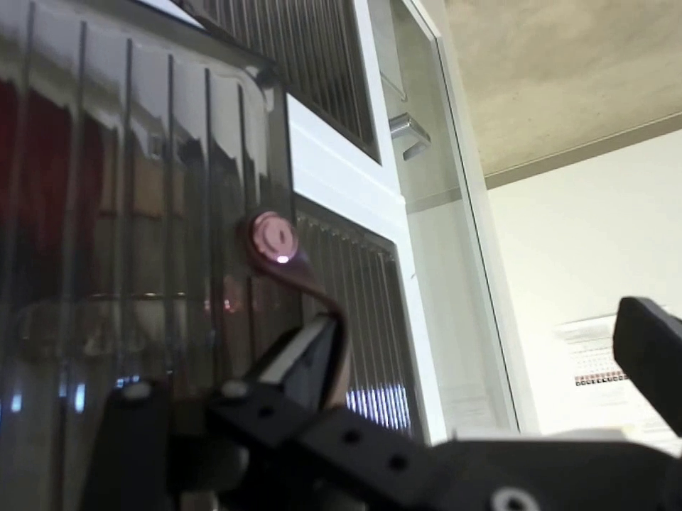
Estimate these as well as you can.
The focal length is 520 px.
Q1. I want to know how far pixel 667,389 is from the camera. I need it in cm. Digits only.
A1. 12.9

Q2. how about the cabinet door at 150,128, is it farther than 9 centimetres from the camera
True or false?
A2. true

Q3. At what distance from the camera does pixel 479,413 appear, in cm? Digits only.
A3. 137.6

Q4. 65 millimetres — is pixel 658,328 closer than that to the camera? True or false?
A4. false

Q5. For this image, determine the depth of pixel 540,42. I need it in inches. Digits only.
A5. 88.8

